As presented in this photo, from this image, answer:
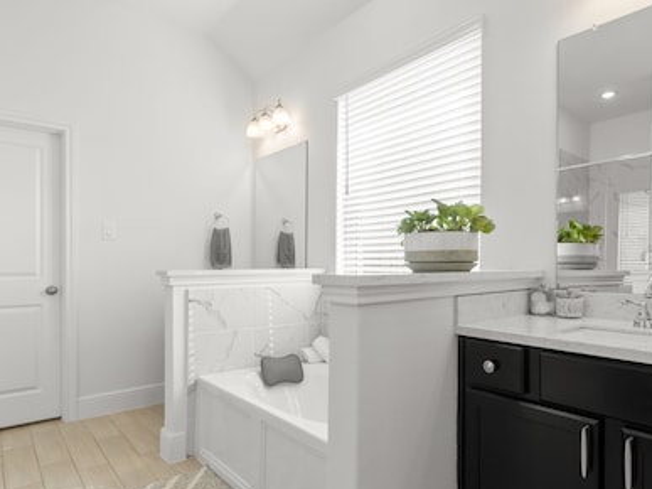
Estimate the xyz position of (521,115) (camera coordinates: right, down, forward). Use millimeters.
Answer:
(876, -570, 2028)

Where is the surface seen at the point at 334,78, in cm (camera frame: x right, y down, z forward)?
(8, -110, 319)

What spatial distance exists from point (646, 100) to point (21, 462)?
3.41 metres

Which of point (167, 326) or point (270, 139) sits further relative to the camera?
point (270, 139)

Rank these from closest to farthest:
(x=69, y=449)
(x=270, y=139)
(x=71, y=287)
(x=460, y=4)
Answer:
(x=460, y=4), (x=69, y=449), (x=71, y=287), (x=270, y=139)

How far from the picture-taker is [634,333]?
1443 mm

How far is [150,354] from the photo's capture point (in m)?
3.59

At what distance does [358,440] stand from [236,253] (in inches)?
113

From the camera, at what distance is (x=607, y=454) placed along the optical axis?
3.75 feet

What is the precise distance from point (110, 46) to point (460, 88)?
2.52 m

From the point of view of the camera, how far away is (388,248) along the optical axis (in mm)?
2839

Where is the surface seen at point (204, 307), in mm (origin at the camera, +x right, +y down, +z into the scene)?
(-657, 359, 2686)

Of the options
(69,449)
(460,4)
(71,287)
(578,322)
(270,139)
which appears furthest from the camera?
(270,139)

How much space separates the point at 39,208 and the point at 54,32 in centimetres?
114

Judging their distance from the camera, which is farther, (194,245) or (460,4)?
(194,245)

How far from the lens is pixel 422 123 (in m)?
2.60

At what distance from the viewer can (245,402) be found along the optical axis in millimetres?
2134

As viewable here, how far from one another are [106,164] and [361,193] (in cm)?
180

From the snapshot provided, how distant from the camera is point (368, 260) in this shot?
2974 mm

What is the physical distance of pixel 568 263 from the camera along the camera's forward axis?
6.03ft

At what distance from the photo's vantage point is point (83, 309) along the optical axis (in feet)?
11.0

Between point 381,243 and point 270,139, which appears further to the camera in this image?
point 270,139

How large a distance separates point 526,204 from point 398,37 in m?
1.30
